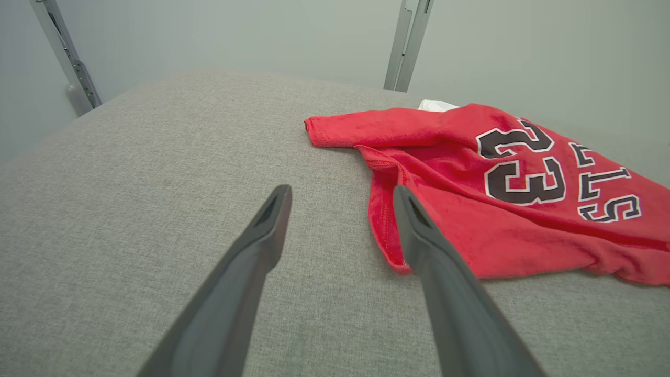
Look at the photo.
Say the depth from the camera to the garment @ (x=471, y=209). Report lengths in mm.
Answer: 217 mm
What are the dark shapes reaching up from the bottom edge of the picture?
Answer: Gripper fingers
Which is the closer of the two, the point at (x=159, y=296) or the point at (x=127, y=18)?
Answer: the point at (x=159, y=296)
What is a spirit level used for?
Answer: It is used to check whether a surface is perfectly horizontal or vertical.
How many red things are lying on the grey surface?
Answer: Just one
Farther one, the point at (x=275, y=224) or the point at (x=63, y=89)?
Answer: the point at (x=63, y=89)
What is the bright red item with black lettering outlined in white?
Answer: It is a piece of clothing that looks like a sports jersey.
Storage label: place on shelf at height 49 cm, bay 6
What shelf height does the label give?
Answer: 49 cm
